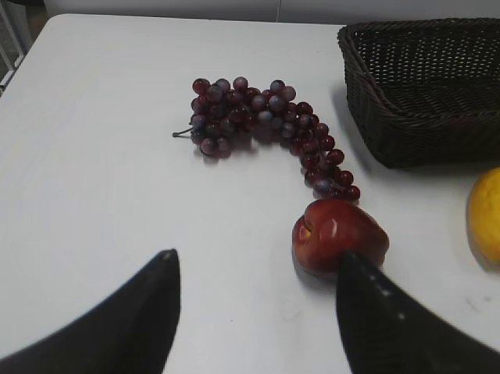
(1) What side-to-side motion aligns the claw with the basket at pixel (425,116)? (in m) Round it. Answer in JSON. Use signs: + is right.
Solution: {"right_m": 0.17}
(2) How far left or right of the fingertips is the dark red apple at pixel (340,234)? (in m) Round it. Answer in JSON. Count right as positive.
Solution: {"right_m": 0.07}
(3) How far past the fingertips, in the pointing direction, is the dark red apple at pixel (340,234)? (in m) Round it. Answer in JSON.
Solution: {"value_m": 0.19}
(4) How far forward must the end effector still travel before its fingertips draw level with the basket at pixel (425,116)? (in m) Round it. Answer in JSON.
Solution: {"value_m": 0.27}
